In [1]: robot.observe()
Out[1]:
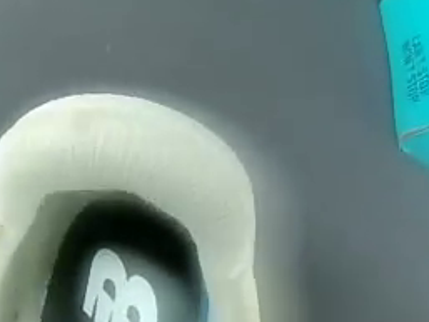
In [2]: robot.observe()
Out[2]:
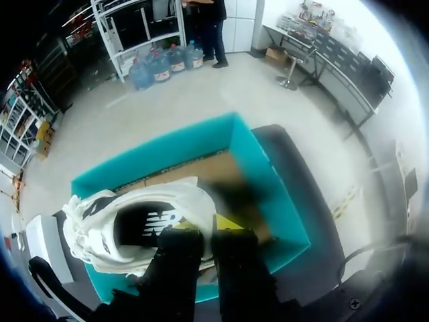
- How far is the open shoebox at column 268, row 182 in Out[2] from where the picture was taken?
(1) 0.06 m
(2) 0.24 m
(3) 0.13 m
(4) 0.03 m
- 2
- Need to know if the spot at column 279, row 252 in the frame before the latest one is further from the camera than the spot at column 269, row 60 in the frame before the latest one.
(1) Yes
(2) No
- 2
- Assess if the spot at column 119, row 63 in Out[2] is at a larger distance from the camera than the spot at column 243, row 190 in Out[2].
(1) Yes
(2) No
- 1
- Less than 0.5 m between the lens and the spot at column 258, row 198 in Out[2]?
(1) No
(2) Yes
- 2
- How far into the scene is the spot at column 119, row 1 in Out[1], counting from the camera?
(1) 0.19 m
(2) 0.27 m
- 1
